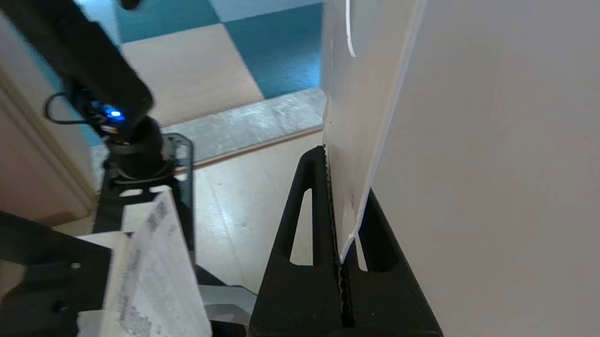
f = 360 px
Question: Which of pixel (201,325) and pixel (225,22) is at the greater distance from the camera?
Answer: pixel (225,22)

Question: How distant is pixel (314,86) from pixel (201,325)? Measure in centimetres. Digits only.
Answer: 124.1

Question: Which is farther from the spot the photo was taken from, pixel (198,1) or pixel (314,86)?
Answer: pixel (198,1)

Question: What's the camera-distance offset of pixel (74,212) beyond pixel (355,304)? Measure in centimetres. Digits only.
Answer: 103.1

Question: Using depth, how far is pixel (355,304) from pixel (74,212)? Measure in centimetres. Digits only.
Answer: 126.9

Question: How far does pixel (255,283) lie from the point of view of this shot? Measure in centimetres. Digits only.
Answer: 101.2

